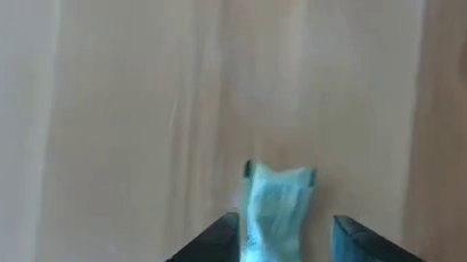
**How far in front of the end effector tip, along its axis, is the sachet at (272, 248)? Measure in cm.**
Around 1.5 cm to go.

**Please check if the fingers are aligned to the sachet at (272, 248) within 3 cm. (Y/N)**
Y

